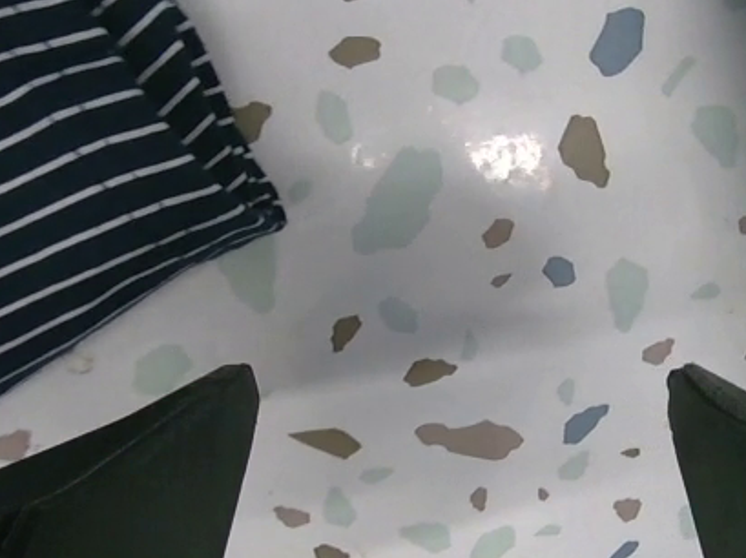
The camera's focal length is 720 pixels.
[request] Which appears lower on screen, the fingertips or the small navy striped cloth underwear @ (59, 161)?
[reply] In the picture, the fingertips appear lower than the small navy striped cloth underwear @ (59, 161).
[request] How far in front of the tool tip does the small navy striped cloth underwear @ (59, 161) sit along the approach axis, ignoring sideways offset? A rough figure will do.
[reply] 2 centimeters along the approach axis.
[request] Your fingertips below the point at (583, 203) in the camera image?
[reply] Yes.
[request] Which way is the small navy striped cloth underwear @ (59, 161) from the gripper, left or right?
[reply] I'd say left.
